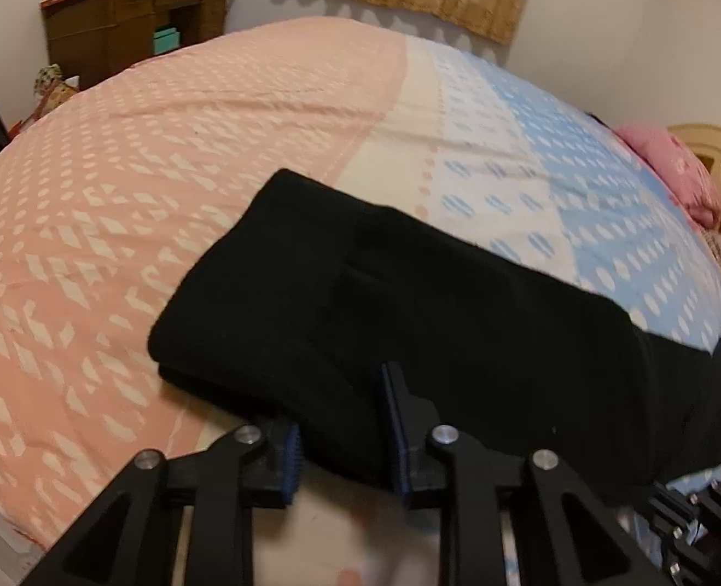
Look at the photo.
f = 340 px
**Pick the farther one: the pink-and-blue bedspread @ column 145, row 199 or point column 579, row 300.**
point column 579, row 300

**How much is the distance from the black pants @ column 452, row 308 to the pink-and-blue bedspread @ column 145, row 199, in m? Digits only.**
0.182

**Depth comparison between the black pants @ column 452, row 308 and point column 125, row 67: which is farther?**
point column 125, row 67

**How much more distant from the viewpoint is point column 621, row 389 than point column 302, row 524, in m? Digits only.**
0.062

